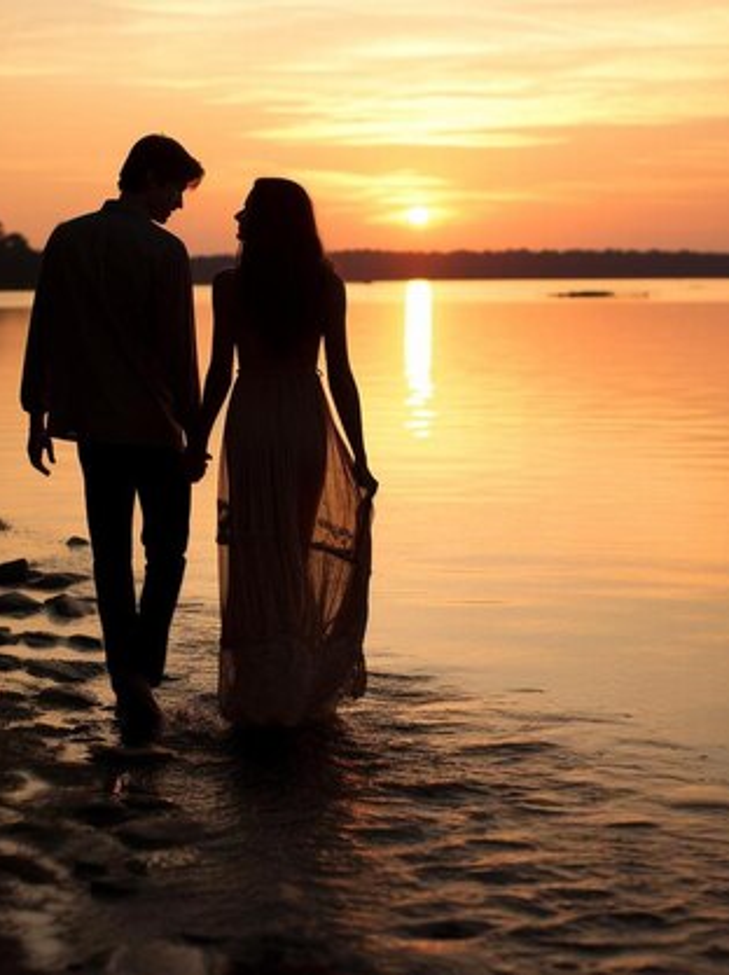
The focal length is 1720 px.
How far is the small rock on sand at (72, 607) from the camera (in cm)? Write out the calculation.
Edge pixels: (43, 602), (94, 612)
True span ≈ 36.7 cm
Apparent span = √((94 - 43)² + (612 - 602)²) = 52 px
Distance from the camera = focal length × true span / apparent span = 1720 × 36.7 / 52 = 1213.9 cm
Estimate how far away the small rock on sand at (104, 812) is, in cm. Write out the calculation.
Edge pixels: (72, 816), (129, 810)
True span ≈ 23.3 cm
Apparent span = √((129 - 72)² + (816 - 810)²) = 57 px
Distance from the camera = focal length × true span / apparent span = 1720 × 23.3 / 57 = 703.1 cm
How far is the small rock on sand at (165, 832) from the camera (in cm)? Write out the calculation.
Edge pixels: (118, 837), (203, 827)
True span ≈ 33.6 cm
Apparent span = √((203 - 118)² + (837 - 827)²) = 86 px
Distance from the camera = focal length × true span / apparent span = 1720 × 33.6 / 86 = 672.0 cm
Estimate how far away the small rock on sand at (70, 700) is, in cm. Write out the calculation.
Edge pixels: (33, 693), (100, 703)
True span ≈ 36.4 cm
Apparent span = √((100 - 33)² + (703 - 693)²) = 68 px
Distance from the camera = focal length × true span / apparent span = 1720 × 36.4 / 68 = 920.7 cm
